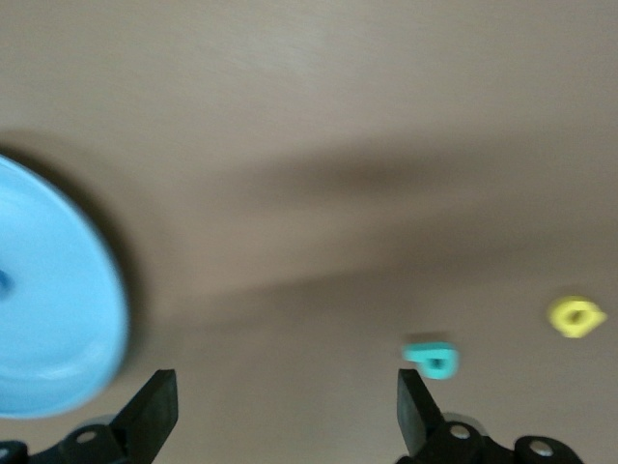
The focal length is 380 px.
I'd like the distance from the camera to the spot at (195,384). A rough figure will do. 28 cm
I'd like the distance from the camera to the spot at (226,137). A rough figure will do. 22 cm
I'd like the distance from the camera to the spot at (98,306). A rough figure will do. 25 cm
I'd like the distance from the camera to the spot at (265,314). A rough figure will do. 26 cm
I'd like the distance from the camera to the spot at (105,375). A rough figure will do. 25 cm
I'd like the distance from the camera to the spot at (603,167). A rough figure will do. 22 cm
